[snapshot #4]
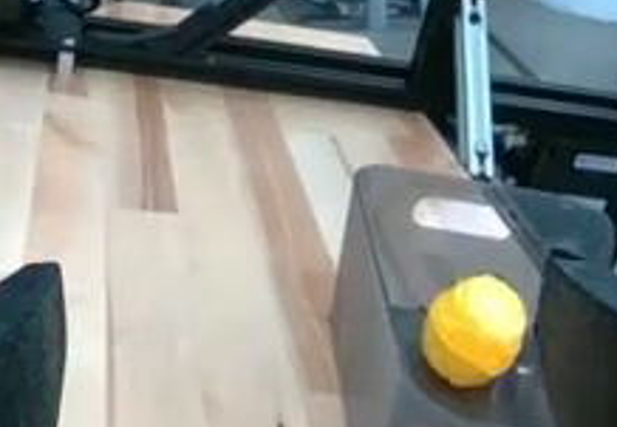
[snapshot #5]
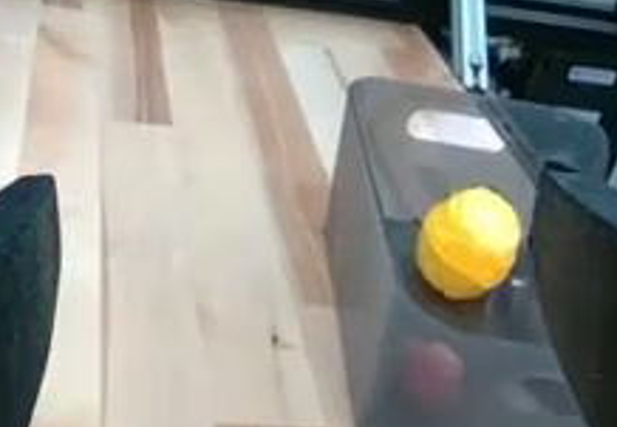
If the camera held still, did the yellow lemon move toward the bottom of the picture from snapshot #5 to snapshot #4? Yes.
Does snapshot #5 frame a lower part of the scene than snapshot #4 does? Yes.
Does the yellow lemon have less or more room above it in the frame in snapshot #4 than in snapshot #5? More.
